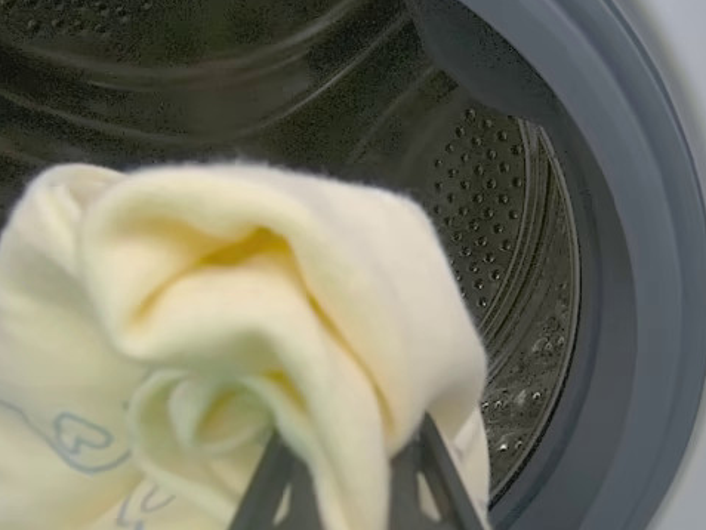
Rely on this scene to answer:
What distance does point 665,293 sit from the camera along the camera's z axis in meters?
0.235

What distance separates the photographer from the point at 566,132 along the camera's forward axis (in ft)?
0.776

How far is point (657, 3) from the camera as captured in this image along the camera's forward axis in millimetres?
205

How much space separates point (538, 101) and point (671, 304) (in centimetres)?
7.9

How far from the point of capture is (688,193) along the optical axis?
22.6 cm

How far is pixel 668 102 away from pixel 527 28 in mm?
52

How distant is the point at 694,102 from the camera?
0.219 meters

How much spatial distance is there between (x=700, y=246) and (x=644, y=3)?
79 mm

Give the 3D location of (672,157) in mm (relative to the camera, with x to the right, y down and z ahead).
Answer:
(97, -33, 221)

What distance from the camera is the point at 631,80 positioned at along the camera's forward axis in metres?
0.211

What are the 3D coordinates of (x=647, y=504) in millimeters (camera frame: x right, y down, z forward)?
(109, 89, 265)

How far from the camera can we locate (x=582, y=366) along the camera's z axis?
28.5 centimetres

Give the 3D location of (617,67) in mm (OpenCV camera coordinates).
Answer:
(76, -56, 209)

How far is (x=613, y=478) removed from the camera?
0.260 metres

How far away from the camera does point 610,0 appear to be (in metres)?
0.204
